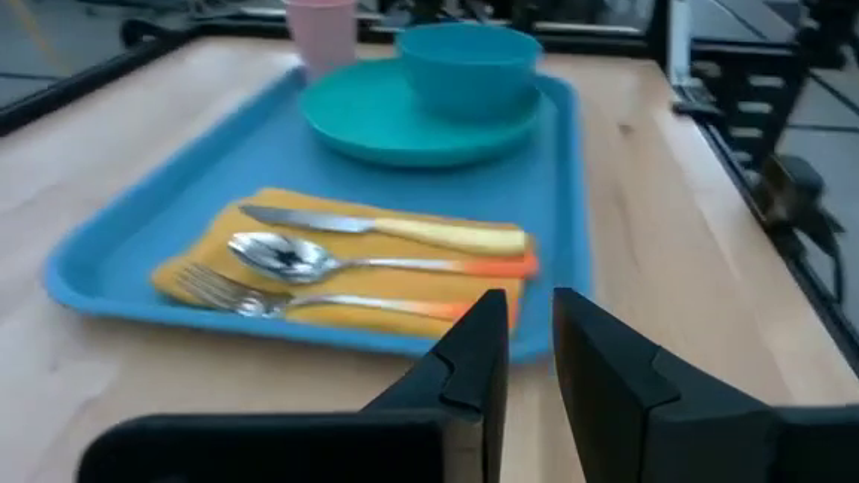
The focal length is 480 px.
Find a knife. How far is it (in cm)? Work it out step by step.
Pixel: (387, 225)
Opposite edges: (254, 218), (527, 245)
Size in the image = sqrt((527 - 254)^2 + (245 - 218)^2) = 274 px
Actual size: about 19.8 cm
Depth = focal length * actual size / size in the image = 480 * 19.8 / 274 = 34.7 cm
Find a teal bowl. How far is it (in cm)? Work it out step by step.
Pixel: (469, 67)
Opposite edges: (408, 72), (533, 72)
Size in the image = 533 - 408 = 125 px
Actual size: about 12.3 cm
Depth = focal length * actual size / size in the image = 480 * 12.3 / 125 = 47.2 cm
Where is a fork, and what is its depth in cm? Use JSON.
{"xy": [238, 300], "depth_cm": 29.5}
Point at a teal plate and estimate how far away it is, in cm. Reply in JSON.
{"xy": [359, 124], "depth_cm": 50.3}
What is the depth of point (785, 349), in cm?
28.7
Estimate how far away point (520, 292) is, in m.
0.311
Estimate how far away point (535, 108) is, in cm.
49.0
